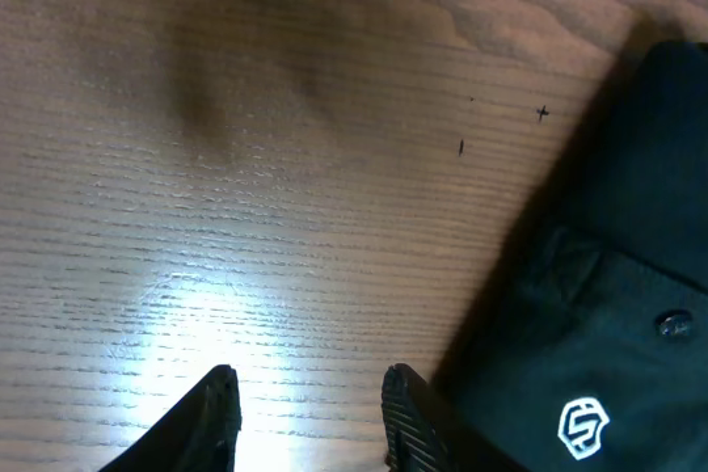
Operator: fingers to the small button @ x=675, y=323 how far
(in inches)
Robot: 5.6 inches.
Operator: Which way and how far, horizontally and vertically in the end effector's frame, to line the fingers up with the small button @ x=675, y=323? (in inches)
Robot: 5.1 inches to the right / 0.9 inches down.
